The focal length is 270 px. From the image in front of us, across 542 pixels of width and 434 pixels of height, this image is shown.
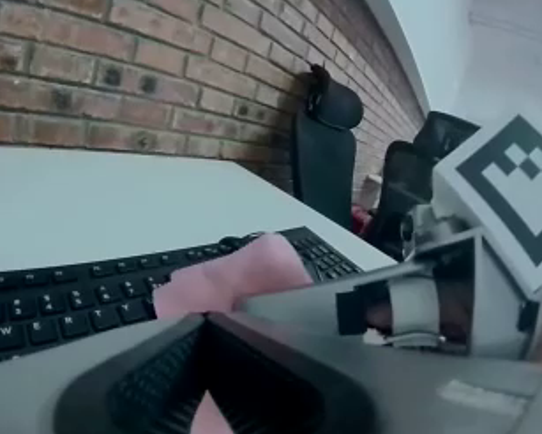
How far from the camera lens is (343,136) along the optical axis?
3.013 ft

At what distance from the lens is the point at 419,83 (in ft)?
4.955

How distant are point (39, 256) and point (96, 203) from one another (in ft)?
0.407

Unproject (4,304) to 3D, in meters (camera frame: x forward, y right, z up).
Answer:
(0.107, -0.153, -0.059)

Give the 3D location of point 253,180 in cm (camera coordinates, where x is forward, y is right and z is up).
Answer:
(65.4, -4.2, 8.9)

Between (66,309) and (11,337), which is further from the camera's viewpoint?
(66,309)

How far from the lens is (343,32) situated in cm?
86.5

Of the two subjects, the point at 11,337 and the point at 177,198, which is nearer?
the point at 11,337

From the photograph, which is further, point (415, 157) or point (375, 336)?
point (415, 157)

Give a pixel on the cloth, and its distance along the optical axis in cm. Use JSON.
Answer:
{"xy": [225, 277], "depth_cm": 16.7}

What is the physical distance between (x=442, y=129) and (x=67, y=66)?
117.5 cm

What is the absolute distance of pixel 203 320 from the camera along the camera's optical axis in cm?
10.4

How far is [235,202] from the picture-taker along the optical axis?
0.486 metres

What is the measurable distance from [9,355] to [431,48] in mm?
1932

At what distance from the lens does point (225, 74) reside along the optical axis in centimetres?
58.0

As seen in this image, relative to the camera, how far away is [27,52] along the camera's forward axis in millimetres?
251

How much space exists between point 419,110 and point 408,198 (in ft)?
5.291

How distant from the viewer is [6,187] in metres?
0.220
